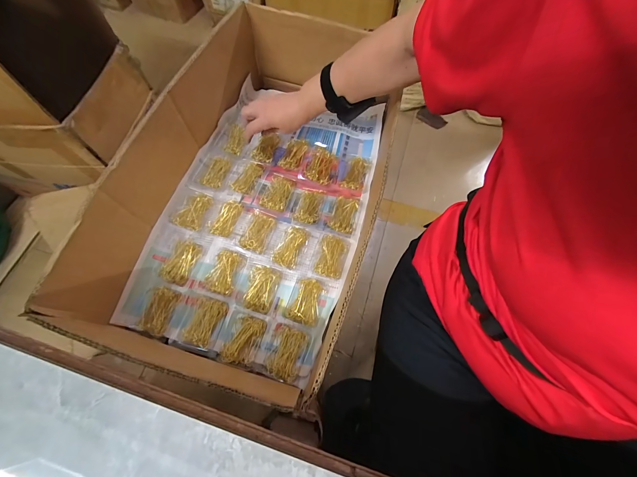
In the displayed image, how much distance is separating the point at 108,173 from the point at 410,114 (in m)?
1.355

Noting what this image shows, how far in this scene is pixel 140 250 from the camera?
1.570 feet

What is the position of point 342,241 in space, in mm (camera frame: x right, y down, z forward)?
(44, 5, 509)

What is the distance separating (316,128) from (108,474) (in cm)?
59.0

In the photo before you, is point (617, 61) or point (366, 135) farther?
point (366, 135)

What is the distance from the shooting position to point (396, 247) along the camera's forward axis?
111.6 cm

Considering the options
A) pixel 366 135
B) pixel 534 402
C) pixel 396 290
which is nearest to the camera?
pixel 534 402

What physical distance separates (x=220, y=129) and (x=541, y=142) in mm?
572

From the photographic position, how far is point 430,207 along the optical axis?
1.261 metres

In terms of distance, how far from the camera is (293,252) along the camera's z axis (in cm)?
50.1

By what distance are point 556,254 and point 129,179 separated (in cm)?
50.8

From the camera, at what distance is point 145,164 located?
0.458 metres

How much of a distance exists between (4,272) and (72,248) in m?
1.157

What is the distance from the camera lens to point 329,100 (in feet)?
1.460

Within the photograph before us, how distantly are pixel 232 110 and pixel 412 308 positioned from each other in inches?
21.44

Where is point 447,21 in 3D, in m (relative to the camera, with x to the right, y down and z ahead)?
(0.105, -0.177, 0.230)

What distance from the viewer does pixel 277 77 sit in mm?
673

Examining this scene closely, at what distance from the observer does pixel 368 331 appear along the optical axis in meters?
0.965

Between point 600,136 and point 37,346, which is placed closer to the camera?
point 600,136

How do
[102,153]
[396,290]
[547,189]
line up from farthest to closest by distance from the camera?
1. [102,153]
2. [396,290]
3. [547,189]

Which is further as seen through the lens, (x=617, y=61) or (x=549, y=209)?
(x=549, y=209)

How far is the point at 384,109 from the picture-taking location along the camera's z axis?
603mm

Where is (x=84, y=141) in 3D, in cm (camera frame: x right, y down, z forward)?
(-61.0, -25.3, 76.0)
